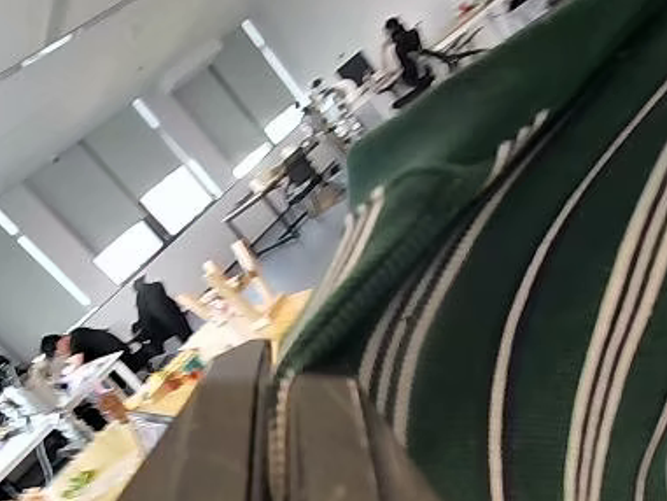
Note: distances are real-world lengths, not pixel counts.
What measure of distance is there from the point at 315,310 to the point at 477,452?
4.2cm

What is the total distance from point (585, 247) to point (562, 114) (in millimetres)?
22

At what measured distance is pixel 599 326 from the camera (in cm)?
9.9

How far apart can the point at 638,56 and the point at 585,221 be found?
0.030 m

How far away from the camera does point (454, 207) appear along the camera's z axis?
8.9 cm

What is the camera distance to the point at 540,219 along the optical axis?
0.094m

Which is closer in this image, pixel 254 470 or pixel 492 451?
pixel 254 470

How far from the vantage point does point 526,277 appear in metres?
0.095

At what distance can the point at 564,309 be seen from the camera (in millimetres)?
97

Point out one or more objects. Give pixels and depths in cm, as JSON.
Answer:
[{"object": "striped cloth", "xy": [601, 298], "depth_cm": 9.8}]

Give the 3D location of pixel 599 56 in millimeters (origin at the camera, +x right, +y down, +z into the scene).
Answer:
(42, -31, 96)

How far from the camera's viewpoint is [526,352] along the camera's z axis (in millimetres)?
97

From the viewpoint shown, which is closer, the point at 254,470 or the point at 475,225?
the point at 254,470

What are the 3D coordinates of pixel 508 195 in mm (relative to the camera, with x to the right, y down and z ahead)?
(28, -9, 92)

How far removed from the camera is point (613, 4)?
9.4 cm

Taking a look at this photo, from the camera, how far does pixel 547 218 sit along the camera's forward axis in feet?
0.309

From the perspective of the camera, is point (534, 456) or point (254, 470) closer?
point (254, 470)
